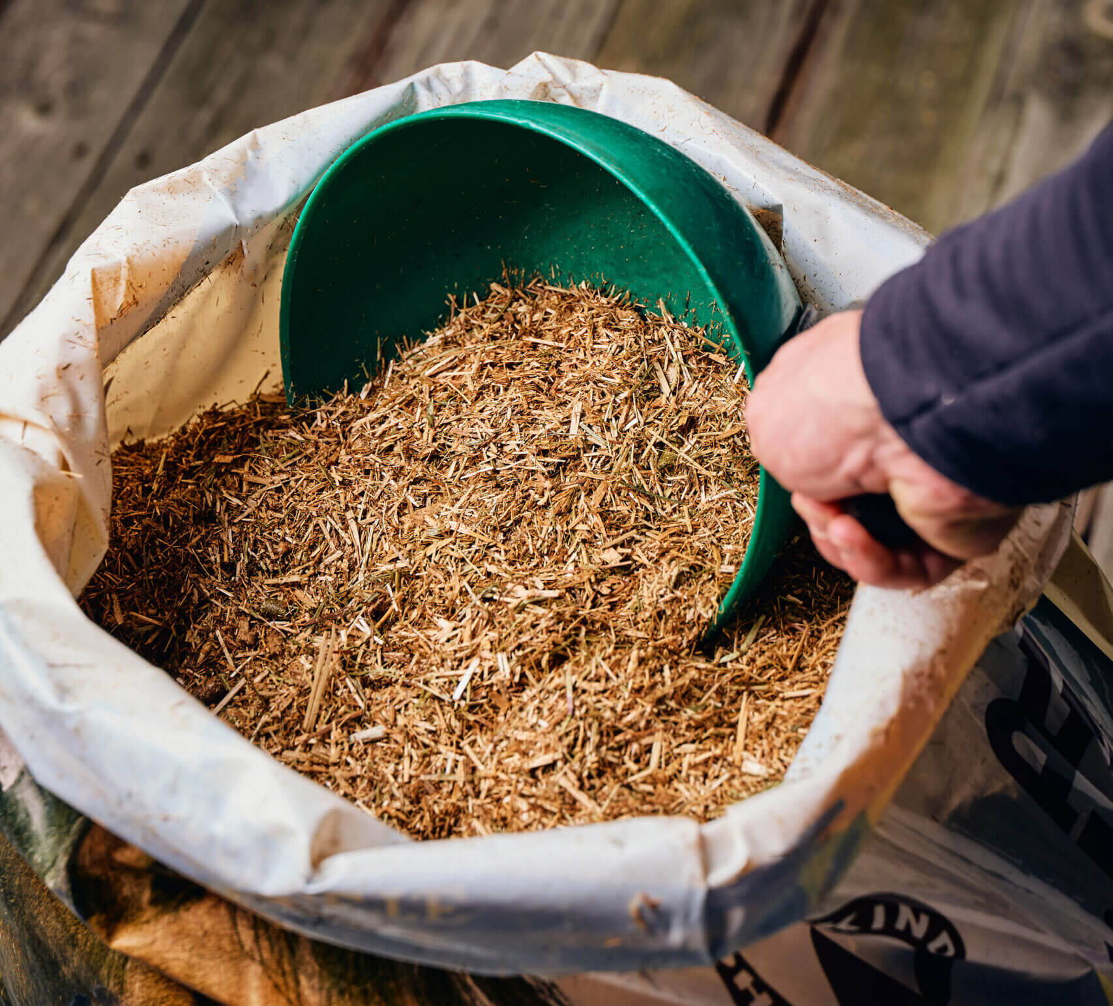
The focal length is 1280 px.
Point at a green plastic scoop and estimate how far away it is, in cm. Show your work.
Location: (524, 222)
Endpoints: (302, 213), (796, 293)
Span in the image = √((796 - 302)² + (293 - 213)²) = 500 px
True span ≈ 20.0 cm
Depth = focal length × true span / span in the image = 1280 × 20.0 / 500 = 51.2 cm
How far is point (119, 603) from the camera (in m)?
0.47
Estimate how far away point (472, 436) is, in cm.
49.6
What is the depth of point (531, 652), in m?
0.44
